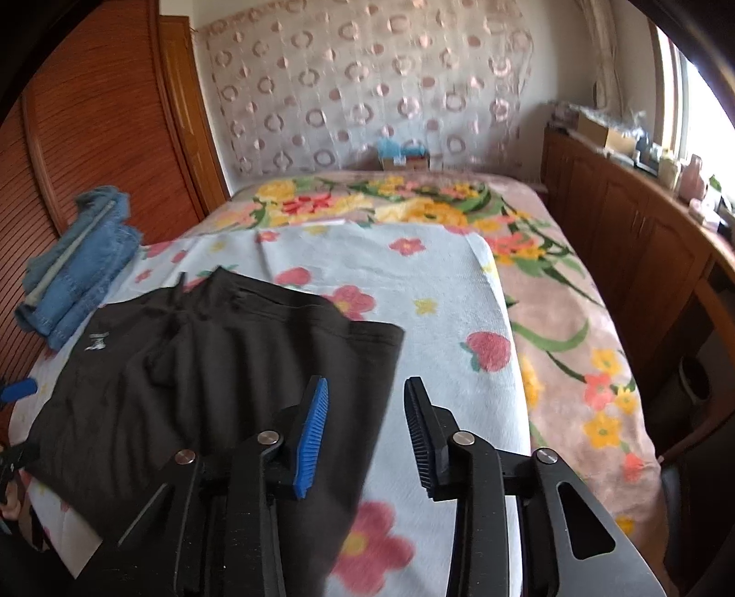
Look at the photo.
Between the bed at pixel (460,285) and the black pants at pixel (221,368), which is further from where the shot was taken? bed
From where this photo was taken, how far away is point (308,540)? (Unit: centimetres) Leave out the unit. 13.7
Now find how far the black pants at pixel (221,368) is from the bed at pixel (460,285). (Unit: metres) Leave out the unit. 0.234
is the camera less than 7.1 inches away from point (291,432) Yes.
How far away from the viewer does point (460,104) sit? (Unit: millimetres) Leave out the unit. 1550
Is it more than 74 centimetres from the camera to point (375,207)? Yes.
